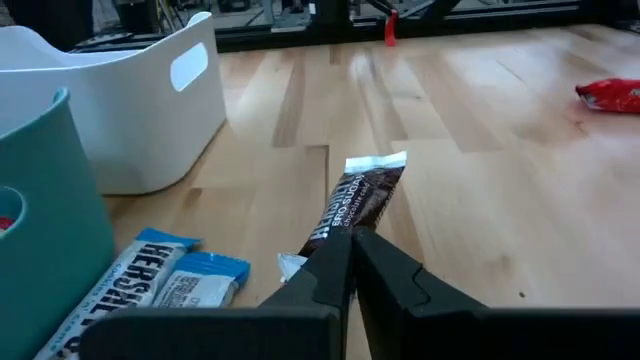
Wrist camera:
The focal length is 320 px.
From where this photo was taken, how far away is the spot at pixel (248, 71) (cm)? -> approximately 38.7 centimeters
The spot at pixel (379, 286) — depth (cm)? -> approximately 7.3 centimeters
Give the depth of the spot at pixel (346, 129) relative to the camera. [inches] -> approximately 9.8 inches
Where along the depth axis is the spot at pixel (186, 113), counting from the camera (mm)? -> approximately 209 millimeters
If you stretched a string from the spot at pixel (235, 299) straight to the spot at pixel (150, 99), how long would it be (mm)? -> approximately 115 millimeters
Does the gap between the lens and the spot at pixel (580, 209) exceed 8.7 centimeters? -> yes
